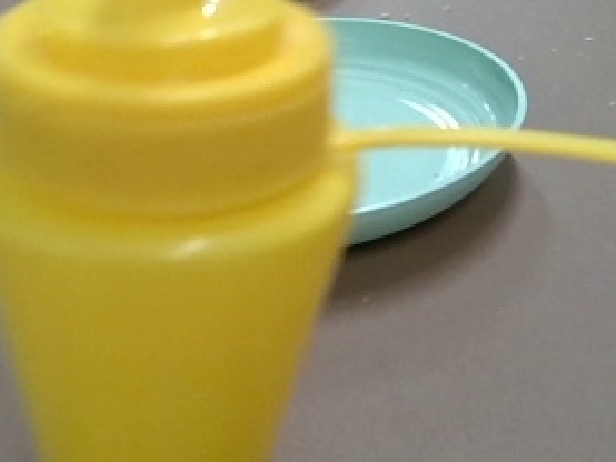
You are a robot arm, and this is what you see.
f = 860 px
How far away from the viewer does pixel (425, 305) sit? I'd say 282 millimeters.
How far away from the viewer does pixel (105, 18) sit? I'd say 67 millimeters.
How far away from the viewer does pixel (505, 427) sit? I'd say 236 millimeters.
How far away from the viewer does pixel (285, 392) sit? I'd say 88 millimeters.
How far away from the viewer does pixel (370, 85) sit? I'd say 410 millimeters.
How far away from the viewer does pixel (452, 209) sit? I'd say 330 millimeters.
